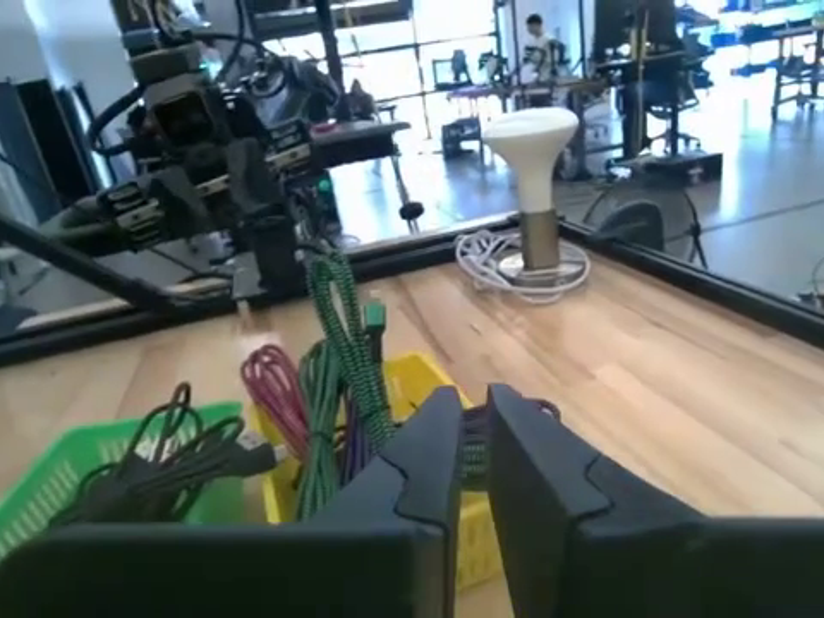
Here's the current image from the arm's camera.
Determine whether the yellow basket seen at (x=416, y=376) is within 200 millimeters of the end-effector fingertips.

Nope.

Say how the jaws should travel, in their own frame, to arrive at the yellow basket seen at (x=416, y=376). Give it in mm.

14 to the left, 103 down, 216 forward

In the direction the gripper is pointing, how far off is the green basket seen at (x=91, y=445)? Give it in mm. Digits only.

188

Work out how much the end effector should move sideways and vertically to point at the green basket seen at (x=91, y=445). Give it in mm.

210 to the left, 136 down

